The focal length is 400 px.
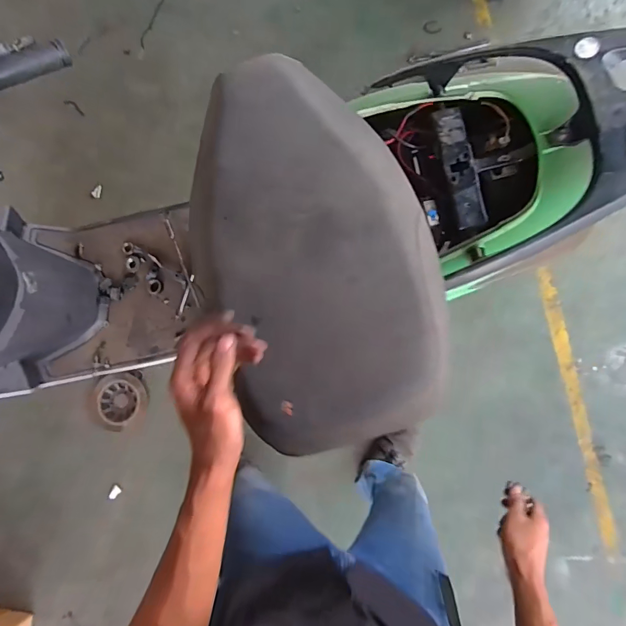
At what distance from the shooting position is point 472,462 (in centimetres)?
130.7

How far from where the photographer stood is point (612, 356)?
4.493 feet

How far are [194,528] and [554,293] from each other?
1425mm

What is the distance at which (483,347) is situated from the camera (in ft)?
4.396

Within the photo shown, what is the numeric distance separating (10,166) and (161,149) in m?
0.585

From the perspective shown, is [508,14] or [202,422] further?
[508,14]

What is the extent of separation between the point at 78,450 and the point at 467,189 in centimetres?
164.0

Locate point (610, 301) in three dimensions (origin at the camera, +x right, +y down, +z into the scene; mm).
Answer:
(1022, -39, 1386)

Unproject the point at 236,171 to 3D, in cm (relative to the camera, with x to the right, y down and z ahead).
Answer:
(-11.0, -20.3, 57.8)

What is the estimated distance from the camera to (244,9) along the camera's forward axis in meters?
1.687

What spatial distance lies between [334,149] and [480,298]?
0.955m

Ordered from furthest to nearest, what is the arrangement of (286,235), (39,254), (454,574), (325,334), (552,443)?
(552,443)
(454,574)
(39,254)
(286,235)
(325,334)

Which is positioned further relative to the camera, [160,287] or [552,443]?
[552,443]

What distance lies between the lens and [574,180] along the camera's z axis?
0.633 metres

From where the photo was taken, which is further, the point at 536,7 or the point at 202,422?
the point at 536,7

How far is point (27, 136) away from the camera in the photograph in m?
1.651

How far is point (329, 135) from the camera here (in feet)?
1.895

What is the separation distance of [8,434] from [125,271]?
109.4 centimetres

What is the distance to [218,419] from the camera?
36.3 cm

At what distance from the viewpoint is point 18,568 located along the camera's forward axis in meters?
1.536

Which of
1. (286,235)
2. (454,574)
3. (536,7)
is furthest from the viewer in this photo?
(536,7)

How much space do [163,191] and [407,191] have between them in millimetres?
1497

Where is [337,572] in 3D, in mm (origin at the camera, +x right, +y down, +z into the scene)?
(32, 346, 537)
